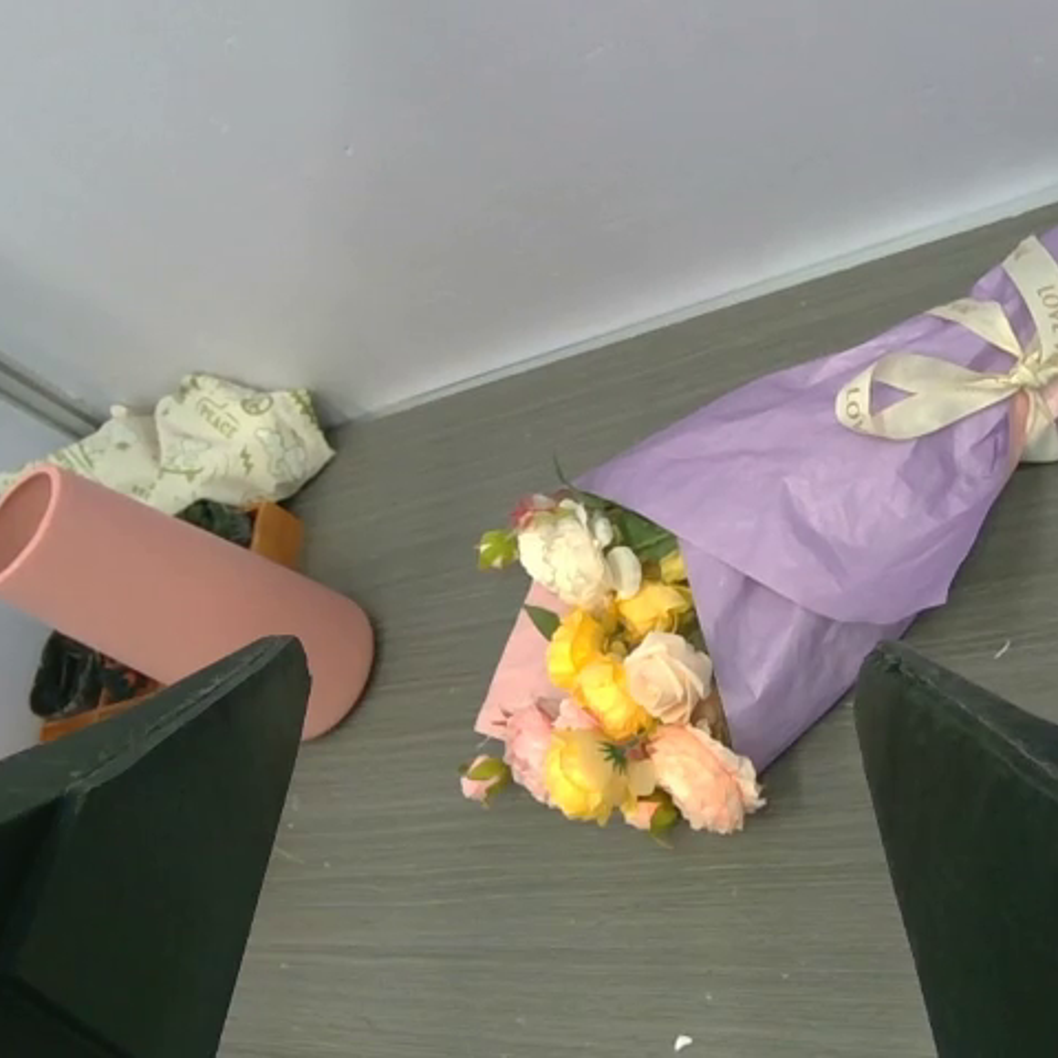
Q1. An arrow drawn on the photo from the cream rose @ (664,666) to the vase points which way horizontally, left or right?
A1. Left.

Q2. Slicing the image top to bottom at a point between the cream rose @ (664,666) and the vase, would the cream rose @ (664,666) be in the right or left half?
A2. Right.

